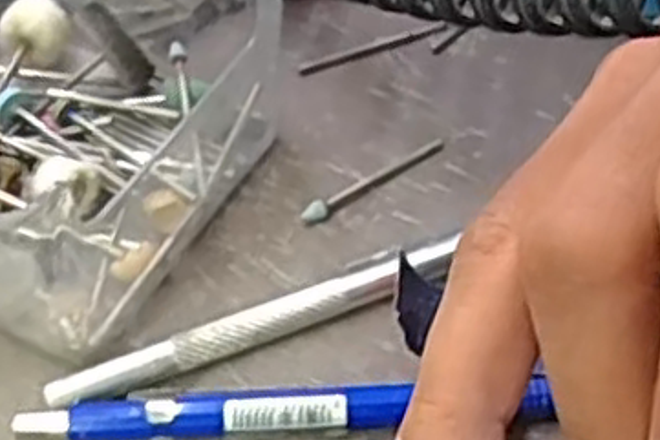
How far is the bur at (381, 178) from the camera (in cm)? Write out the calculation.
Edges: (300, 220), (444, 148)
Actual size ~ 4.0 cm
Apparent size = sqrt((444 - 300)**2 + (220 - 148)**2) = 161 px
Focal length ~ 1130 px
Depth = focal length * actual size / apparent size = 1130 * 4.0 / 161 = 28.1 cm
